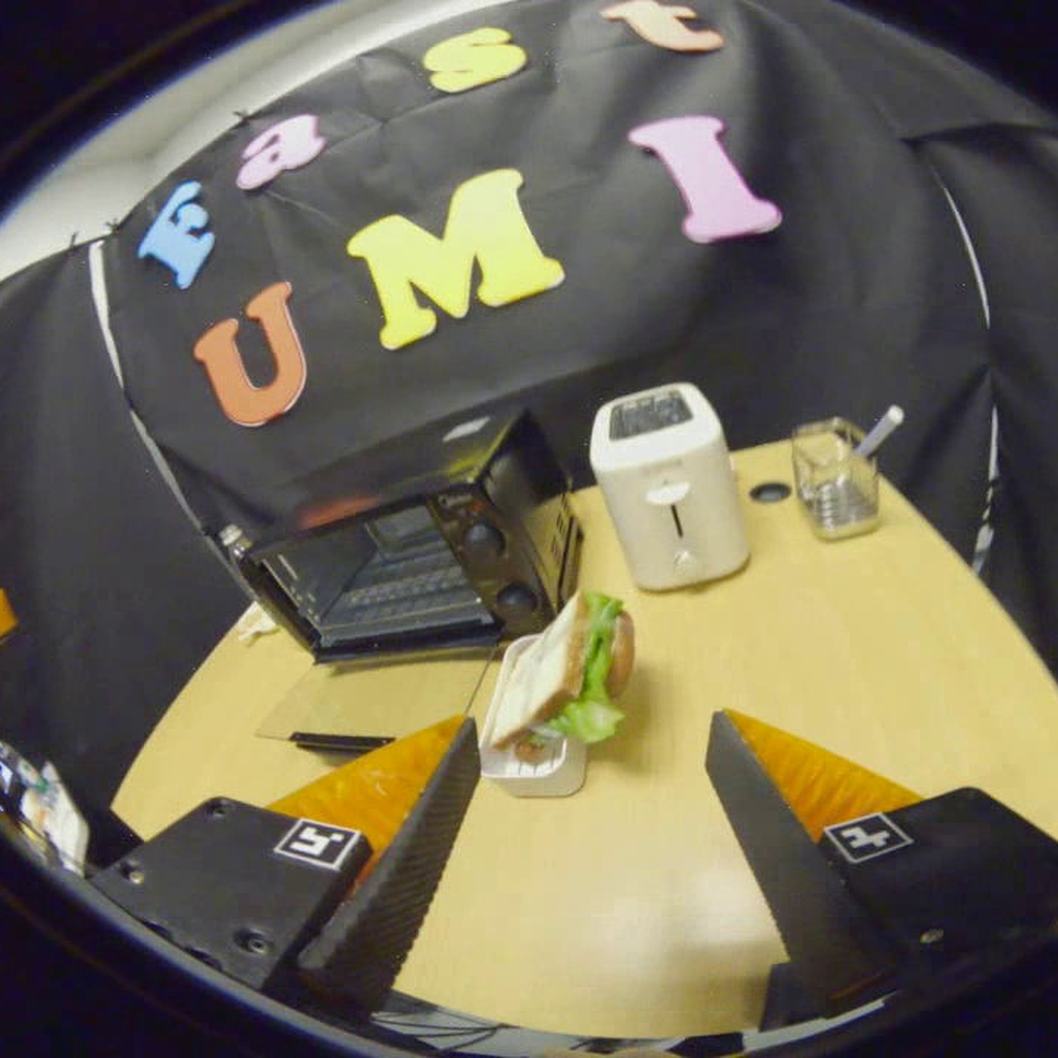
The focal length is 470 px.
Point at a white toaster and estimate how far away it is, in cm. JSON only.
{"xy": [656, 453], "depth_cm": 40.4}
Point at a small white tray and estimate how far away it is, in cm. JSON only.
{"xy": [531, 781], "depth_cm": 27.8}
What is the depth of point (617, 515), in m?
0.444
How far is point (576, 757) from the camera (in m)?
0.293
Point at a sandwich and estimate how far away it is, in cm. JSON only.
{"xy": [570, 673], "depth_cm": 25.0}
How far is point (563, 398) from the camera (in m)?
0.785
